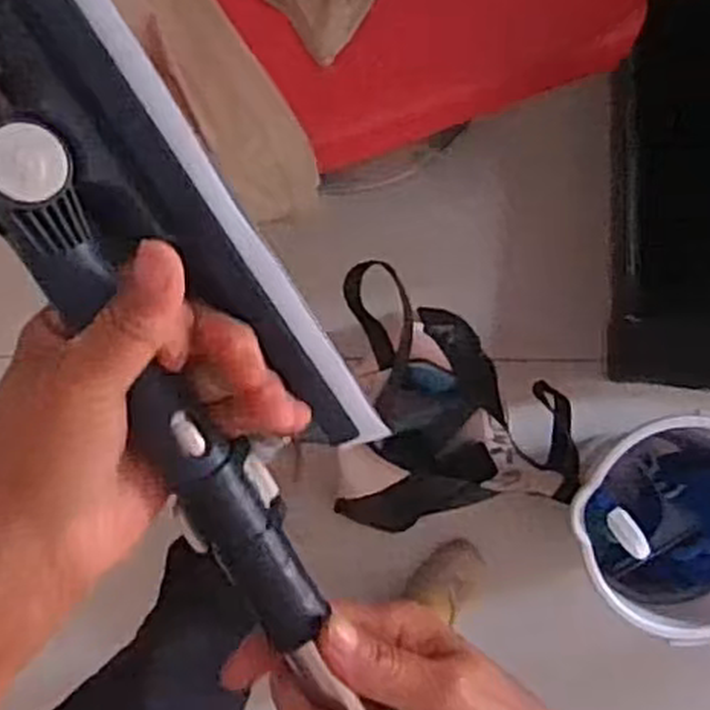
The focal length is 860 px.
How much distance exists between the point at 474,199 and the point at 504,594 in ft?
1.994

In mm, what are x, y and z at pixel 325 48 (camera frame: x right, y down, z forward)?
(-24, -294, 817)

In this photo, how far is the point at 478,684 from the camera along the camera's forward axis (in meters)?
0.321

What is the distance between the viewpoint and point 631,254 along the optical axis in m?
1.180

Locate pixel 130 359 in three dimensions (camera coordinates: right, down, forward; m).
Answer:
(-0.066, 0.001, 0.269)

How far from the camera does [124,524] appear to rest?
293 mm

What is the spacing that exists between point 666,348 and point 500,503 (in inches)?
14.09

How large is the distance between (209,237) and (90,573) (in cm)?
11.4

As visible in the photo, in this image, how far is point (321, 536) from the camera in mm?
1456

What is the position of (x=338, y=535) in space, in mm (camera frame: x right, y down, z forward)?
(-21, 300, 1466)

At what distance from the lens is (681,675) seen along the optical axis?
4.227ft

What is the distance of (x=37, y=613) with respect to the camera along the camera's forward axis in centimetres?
28.3

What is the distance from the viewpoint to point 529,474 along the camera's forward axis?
1.214 metres

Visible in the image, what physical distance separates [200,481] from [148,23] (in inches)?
23.59

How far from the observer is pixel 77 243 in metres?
0.275

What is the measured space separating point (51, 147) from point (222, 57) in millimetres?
582

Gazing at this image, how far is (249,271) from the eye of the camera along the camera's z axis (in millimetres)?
288
